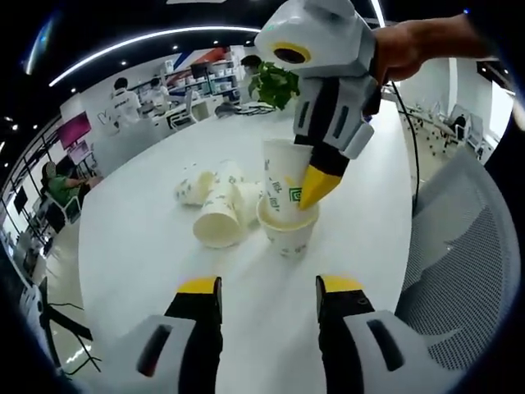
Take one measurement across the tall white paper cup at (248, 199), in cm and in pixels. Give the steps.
True span ~ 6.6 cm
Endpoints: (248, 183), (250, 223)
Span in pixels = sqrt((250 - 248)**2 + (223 - 183)**2) = 40 px
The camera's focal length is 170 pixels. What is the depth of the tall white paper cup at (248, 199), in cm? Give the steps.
Depth = focal length * true span / span in pixels = 170 * 6.6 / 40 = 28.1 cm
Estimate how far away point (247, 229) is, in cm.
29.7
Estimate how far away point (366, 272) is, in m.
0.20
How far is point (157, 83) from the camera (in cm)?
336.5
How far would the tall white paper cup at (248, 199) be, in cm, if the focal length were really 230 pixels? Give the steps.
Depth = focal length * true span / span in pixels = 230 * 6.6 / 40 = 38.0 cm
